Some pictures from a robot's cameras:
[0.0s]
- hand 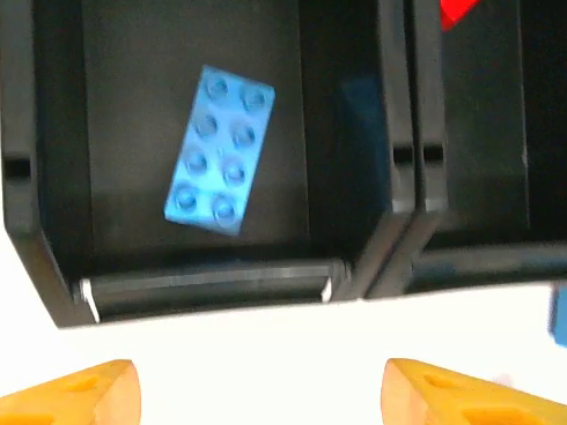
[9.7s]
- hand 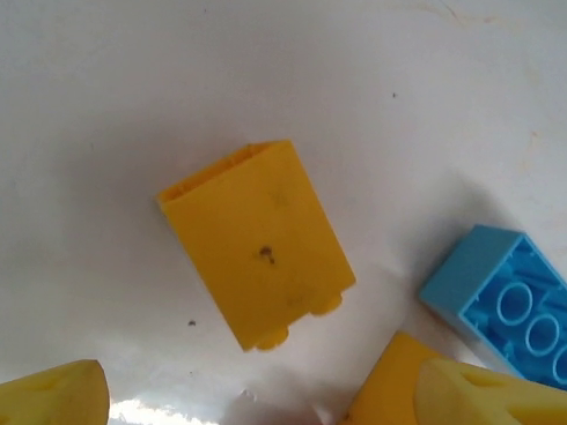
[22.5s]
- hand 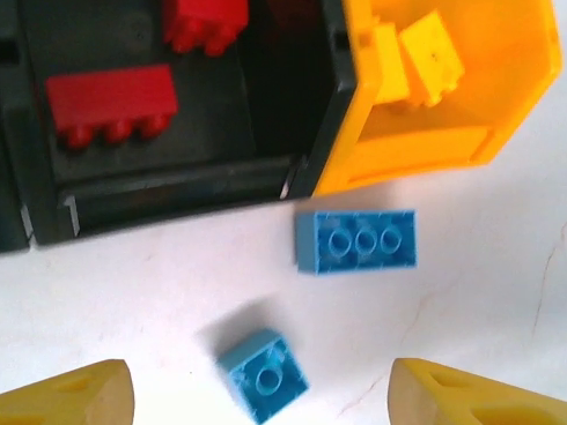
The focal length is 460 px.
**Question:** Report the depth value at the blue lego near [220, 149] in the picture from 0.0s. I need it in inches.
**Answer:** It's roughly 7.3 in from the lens.

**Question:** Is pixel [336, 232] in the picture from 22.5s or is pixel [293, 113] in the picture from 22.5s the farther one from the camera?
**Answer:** The more distant is pixel [336, 232] in the picture from 22.5s.

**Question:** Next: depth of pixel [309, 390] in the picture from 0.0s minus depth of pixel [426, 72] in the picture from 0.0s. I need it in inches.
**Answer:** I'd say 2.9 in.

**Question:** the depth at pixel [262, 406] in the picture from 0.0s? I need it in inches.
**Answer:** Roughly 8.4 in from the viewpoint.

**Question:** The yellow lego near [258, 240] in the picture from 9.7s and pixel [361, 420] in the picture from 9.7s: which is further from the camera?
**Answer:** Pixel [361, 420] in the picture from 9.7s, I'd say.

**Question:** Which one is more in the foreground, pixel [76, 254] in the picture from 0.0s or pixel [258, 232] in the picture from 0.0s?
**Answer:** That would be pixel [76, 254] in the picture from 0.0s.

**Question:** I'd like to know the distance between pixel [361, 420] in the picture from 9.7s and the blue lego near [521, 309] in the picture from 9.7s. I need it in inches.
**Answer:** Best guess: 2.3 in.

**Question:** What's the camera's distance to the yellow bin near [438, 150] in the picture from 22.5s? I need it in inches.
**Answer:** The camera is 9.5 in from the yellow bin near [438, 150] in the picture from 22.5s.

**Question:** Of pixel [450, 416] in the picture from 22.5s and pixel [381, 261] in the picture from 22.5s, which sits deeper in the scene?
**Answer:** That's pixel [381, 261] in the picture from 22.5s.

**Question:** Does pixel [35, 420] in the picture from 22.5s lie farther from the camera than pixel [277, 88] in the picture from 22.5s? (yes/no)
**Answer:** No.

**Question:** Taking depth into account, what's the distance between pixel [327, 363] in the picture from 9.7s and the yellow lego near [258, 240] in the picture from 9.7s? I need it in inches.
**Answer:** Estimated: 2.5 in.

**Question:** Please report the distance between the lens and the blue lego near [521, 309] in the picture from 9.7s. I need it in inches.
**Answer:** The depth is 5.6 in.

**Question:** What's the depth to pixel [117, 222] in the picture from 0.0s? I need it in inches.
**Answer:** 7.7 in from the camera.

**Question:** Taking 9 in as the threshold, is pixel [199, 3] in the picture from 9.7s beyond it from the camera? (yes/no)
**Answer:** No.

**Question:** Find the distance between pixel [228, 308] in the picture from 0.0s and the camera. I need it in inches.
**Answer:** Roughly 7.1 in from the viewpoint.

